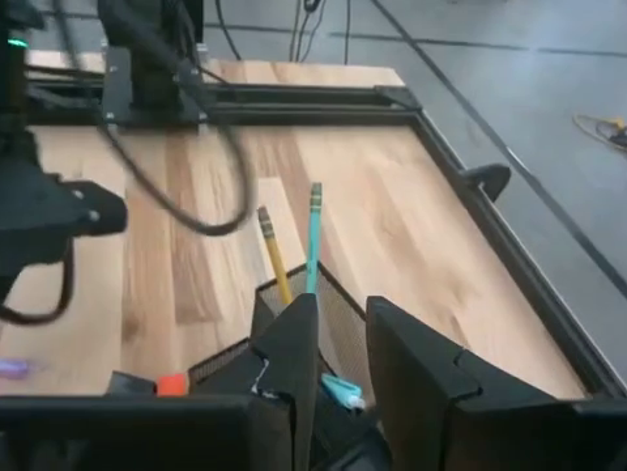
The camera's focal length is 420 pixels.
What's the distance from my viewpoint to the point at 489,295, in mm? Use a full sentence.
The z-distance from the camera to the point at 489,295 is 450mm.

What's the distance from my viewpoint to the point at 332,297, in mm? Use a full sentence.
The z-distance from the camera to the point at 332,297 is 293mm.

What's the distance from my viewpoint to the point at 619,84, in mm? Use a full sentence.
The z-distance from the camera to the point at 619,84 is 3282mm.

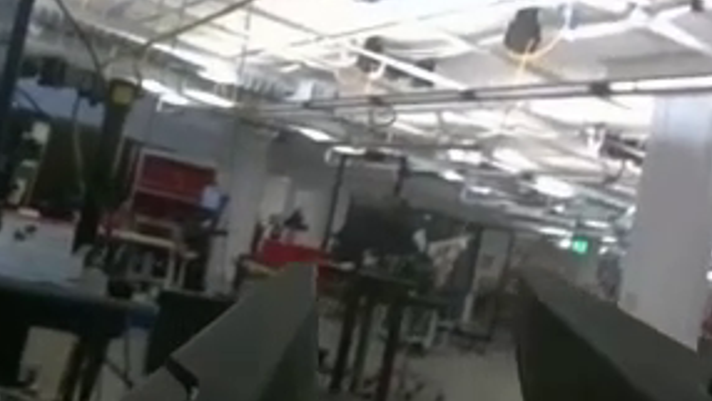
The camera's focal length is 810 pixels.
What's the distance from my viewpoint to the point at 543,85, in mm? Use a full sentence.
The z-distance from the camera to the point at 543,85 is 5204mm.

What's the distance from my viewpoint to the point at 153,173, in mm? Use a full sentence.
The z-distance from the camera to the point at 153,173 is 5024mm.

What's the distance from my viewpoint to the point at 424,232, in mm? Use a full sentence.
The z-distance from the camera to the point at 424,232 is 5415mm.

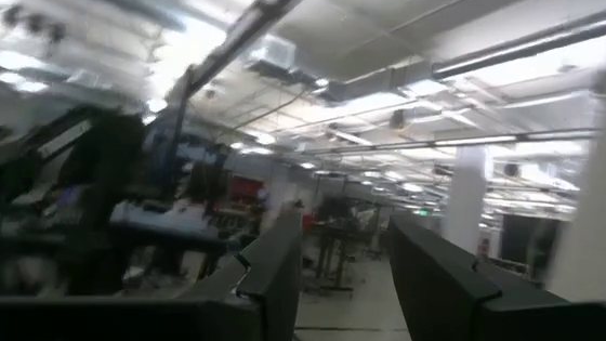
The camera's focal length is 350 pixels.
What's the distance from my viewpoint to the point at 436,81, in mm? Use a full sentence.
The z-distance from the camera to the point at 436,81 is 3465mm.

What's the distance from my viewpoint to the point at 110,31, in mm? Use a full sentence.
The z-distance from the camera to the point at 110,31 is 4228mm.

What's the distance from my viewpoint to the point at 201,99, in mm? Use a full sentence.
The z-distance from the camera to the point at 201,99 is 5252mm.

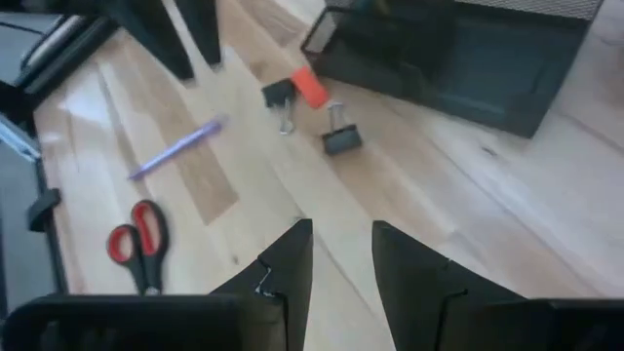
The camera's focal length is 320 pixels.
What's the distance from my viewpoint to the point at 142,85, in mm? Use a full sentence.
The z-distance from the camera to the point at 142,85 is 432mm.

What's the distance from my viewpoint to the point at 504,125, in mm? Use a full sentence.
The z-distance from the camera to the point at 504,125 is 241mm.

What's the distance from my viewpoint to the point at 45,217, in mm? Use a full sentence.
The z-distance from the camera to the point at 45,217 is 414mm.

